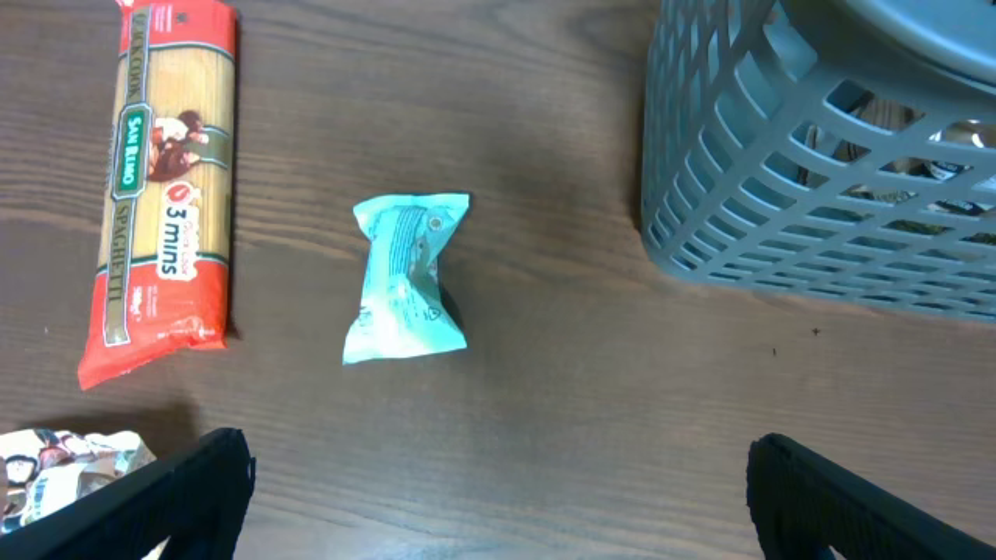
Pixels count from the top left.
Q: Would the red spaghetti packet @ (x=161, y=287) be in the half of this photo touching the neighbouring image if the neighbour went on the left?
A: yes
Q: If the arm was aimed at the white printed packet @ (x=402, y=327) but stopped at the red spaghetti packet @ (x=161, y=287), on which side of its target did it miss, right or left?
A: left
